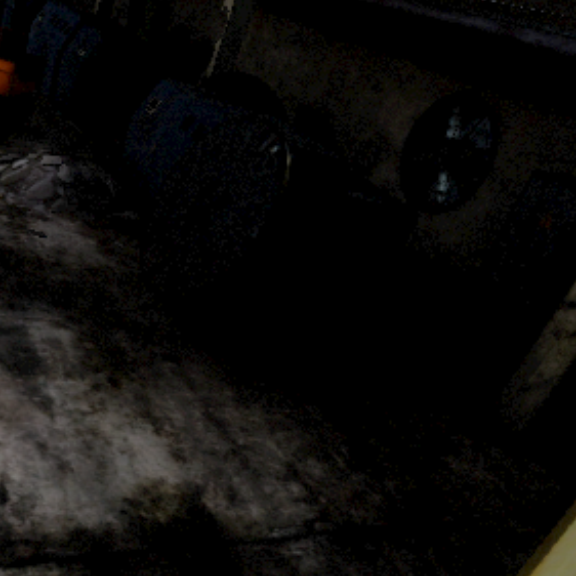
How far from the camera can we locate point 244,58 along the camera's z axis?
63.3 ft

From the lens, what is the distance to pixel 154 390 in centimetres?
562

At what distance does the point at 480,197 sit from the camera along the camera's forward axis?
40.3ft

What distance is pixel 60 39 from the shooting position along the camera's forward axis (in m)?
14.8

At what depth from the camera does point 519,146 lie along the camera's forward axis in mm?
11827

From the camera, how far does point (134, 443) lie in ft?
15.8

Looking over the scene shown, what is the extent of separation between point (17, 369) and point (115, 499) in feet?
5.13

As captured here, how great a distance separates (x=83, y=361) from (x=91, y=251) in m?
2.64

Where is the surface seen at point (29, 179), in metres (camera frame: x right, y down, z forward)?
(-3.63, -1.48, 8.88)

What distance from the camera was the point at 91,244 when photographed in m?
8.07

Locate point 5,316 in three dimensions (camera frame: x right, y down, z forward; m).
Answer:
(-2.63, 0.28, 5.73)

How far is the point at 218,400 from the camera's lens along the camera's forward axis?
590 cm

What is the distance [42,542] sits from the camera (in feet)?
11.9

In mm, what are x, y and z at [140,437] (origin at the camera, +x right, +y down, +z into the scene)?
(-1175, 1186, 4926)

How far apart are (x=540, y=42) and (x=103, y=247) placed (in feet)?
19.4
